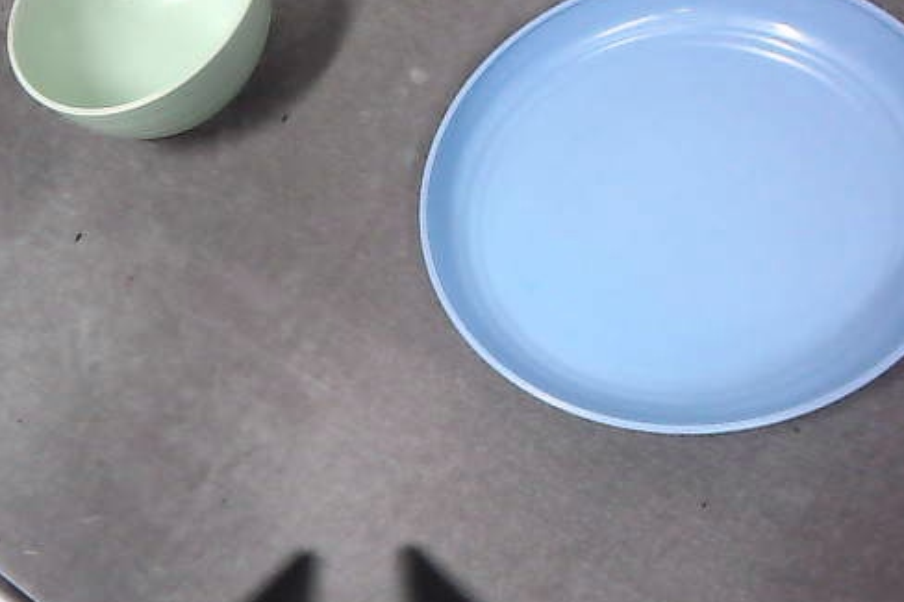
Operator: To get the green bowl near 141,26 to the blue plate near 684,193, which way does it have to go in the frame: down or up?
Robot: Down
Operator: After a forward step of 30 inches, would the gripper's fingertips sit short of the green bowl near 141,26? Answer yes or no.
Robot: No
Operator: Along the horizontal axis of the image, is the blue plate near 684,193 left or right of the green bowl near 141,26?
Robot: Right
